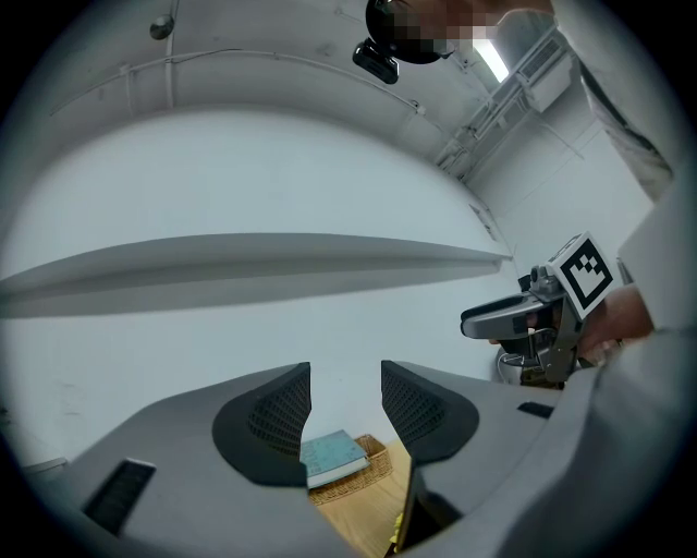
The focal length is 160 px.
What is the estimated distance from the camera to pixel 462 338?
79.6cm

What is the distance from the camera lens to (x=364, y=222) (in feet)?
1.984

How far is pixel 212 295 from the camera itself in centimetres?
43.0

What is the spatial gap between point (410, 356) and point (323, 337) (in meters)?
0.370

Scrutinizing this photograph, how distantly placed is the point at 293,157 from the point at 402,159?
1.114m

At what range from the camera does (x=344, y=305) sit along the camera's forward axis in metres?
0.601

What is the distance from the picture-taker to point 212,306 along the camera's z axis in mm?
418

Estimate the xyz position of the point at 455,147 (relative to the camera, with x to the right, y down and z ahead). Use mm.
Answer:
(1471, -1818, 1622)

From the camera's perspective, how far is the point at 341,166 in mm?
748

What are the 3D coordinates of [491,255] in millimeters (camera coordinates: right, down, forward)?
(1435, -252, 1317)

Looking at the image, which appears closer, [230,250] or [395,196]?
[230,250]

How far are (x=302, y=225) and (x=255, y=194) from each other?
201 mm

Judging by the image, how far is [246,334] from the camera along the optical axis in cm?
43.3

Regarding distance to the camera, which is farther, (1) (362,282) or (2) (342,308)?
(1) (362,282)

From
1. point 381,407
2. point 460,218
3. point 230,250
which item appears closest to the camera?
point 230,250

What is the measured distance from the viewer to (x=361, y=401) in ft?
1.551

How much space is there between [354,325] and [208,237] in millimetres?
540
